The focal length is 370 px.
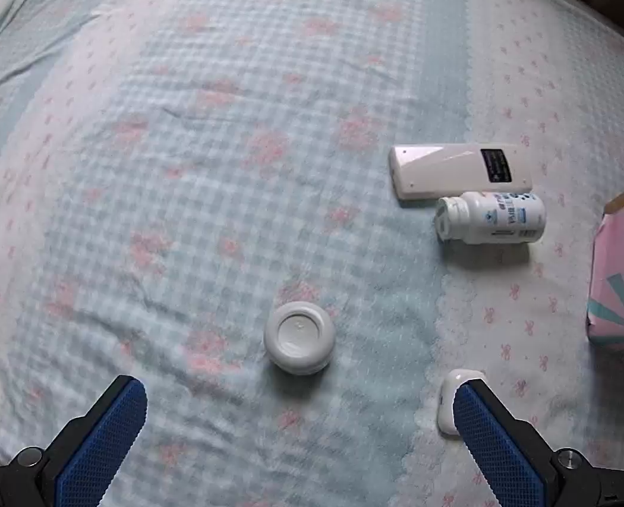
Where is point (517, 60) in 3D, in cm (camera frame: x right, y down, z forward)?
(28.2, -27.0, 39.6)

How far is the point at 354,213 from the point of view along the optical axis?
0.339m

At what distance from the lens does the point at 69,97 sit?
0.386 metres

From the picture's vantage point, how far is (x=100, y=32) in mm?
425

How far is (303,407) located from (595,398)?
31.0cm

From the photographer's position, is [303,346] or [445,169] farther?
[445,169]

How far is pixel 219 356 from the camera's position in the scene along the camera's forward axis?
29.8 centimetres

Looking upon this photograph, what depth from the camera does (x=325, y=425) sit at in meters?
0.281

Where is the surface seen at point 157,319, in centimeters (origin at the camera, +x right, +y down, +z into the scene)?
(-13.9, 5.8, 30.6)

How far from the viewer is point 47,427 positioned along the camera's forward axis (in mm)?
270

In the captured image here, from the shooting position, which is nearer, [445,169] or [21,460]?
[21,460]

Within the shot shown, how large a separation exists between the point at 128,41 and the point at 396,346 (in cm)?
52.1

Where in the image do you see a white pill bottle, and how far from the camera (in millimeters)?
(491, 217), 294 millimeters

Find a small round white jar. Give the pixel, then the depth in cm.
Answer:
[299, 338], 26.7 cm

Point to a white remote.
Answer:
(460, 172)

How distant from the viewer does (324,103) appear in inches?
14.65

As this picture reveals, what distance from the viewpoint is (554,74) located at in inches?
15.41

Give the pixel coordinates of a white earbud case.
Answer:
(447, 416)

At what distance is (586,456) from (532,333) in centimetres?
15.8

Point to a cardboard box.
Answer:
(623, 264)

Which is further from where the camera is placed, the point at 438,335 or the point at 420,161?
the point at 420,161

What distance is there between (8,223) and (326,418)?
1.398 ft
